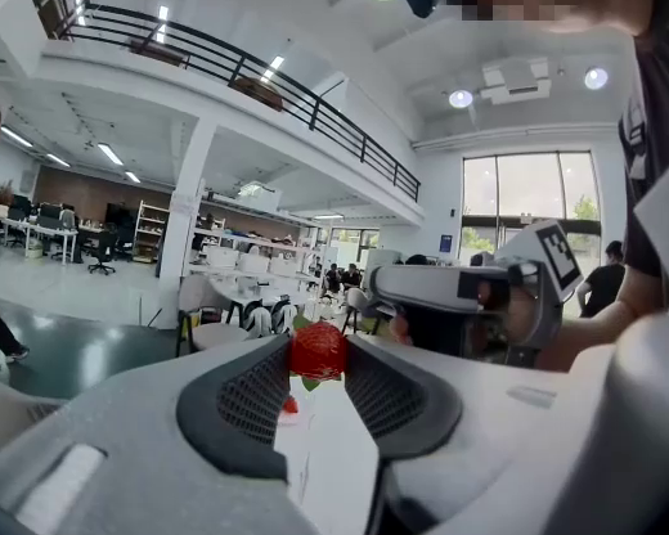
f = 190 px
**Question:** Length of the straight line joining the surface at (x=438, y=138) and the surface at (x=175, y=140)?
A) 4.2 metres
B) 6.5 metres
**Answer:** B

**Question:** Between the surface at (x=264, y=178) and the surface at (x=432, y=225), which is nearer the lens?
A) the surface at (x=432, y=225)
B) the surface at (x=264, y=178)
**Answer:** B

**Question:** Is the surface at (x=391, y=194) located more distant from the camera compared to the surface at (x=175, y=140)?
A) No
B) Yes
**Answer:** B

**Question:** I'd like the distance from the camera to the surface at (x=398, y=91).
A) 3.8 metres
B) 7.5 metres
C) 14.8 metres
**Answer:** A

**Question:** I'm checking: the surface at (x=470, y=219) further than 2 metres from the camera?
A) No
B) Yes
**Answer:** B

**Question:** What's the depth to the surface at (x=438, y=138)?
A) 4.7 metres
B) 2.4 metres
**Answer:** A

